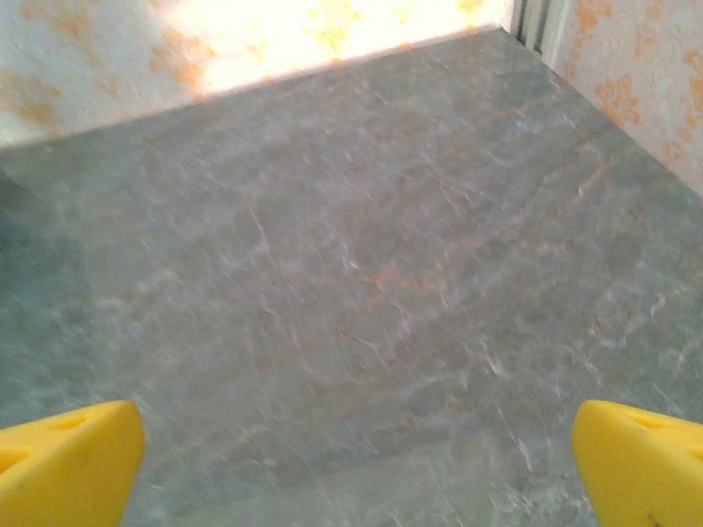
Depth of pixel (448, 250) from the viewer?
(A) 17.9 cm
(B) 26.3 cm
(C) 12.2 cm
B
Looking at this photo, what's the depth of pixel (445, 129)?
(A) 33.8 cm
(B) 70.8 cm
A
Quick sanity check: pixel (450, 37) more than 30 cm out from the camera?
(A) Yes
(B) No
A
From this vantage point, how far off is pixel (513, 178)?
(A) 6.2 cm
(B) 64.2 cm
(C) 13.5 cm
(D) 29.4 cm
D
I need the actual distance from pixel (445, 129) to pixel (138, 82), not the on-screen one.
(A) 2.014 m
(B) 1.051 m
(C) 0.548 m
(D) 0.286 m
D
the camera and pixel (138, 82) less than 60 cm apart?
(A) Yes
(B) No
A
